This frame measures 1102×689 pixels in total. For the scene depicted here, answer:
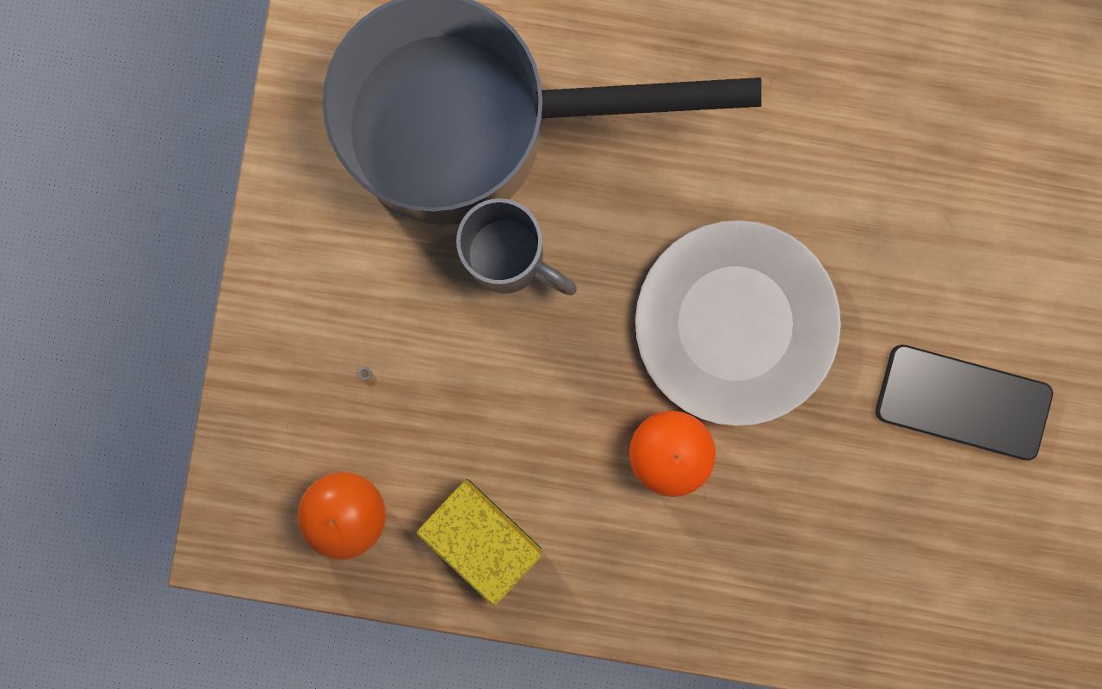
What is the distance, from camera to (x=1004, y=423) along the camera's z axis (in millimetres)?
916

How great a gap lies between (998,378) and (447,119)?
51.8cm

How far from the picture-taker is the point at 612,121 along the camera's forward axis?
93.1cm

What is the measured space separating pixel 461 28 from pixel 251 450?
398 millimetres

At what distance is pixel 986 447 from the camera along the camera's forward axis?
916 mm

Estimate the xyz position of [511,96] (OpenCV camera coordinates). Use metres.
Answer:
(-0.034, -0.213, 0.927)

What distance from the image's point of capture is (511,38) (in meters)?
0.854

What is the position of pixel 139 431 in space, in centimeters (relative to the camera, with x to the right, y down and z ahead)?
(-70.1, 14.9, 184.5)

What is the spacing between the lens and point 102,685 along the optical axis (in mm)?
1834

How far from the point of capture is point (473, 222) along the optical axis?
0.868 metres

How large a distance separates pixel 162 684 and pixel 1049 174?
1.587m

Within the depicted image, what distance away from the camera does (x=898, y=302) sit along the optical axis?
0.927 metres

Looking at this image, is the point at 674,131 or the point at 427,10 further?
the point at 674,131

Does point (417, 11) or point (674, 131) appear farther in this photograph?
point (674, 131)

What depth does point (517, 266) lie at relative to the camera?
0.924 meters

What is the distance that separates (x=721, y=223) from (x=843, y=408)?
18.9 centimetres

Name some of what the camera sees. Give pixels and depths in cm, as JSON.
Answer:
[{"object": "mug", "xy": [506, 248], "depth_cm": 92.4}, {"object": "phone", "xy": [964, 402], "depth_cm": 91.6}]

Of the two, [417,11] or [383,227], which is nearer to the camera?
[417,11]
